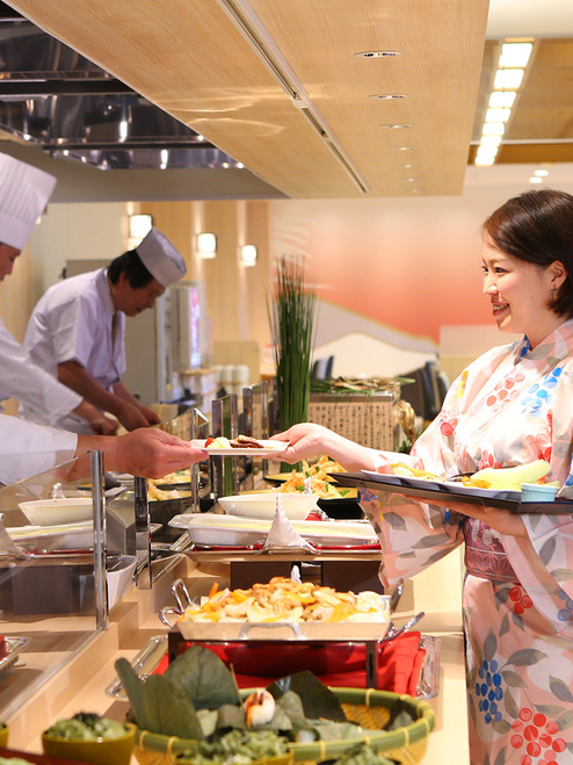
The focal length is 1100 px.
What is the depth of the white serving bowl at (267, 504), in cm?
252.0
